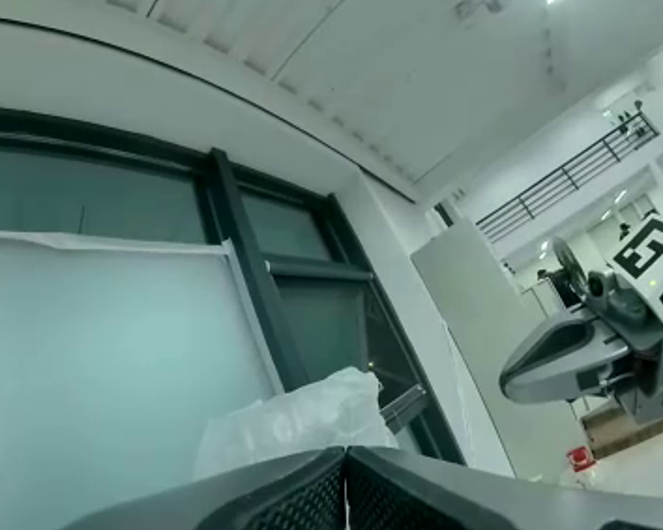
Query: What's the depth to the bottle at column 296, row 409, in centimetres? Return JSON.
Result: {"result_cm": 31.6}
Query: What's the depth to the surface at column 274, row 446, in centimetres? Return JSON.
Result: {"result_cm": 27.3}
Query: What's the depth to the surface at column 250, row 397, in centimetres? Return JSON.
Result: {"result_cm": 85.3}
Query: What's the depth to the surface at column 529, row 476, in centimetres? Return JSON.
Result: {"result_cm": 109.4}
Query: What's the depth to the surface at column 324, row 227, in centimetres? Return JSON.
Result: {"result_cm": 208.9}
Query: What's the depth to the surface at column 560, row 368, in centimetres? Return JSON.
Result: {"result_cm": 17.3}
